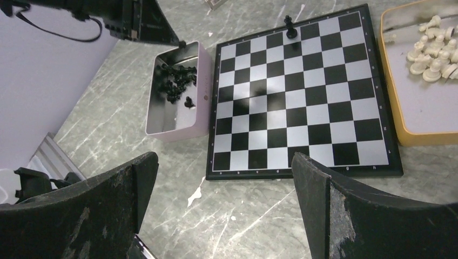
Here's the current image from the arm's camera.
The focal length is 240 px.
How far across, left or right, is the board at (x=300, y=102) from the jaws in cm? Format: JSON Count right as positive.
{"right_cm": 11.1}
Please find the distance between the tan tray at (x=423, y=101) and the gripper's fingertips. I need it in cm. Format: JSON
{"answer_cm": 31.9}
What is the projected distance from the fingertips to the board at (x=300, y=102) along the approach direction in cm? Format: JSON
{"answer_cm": 19.1}
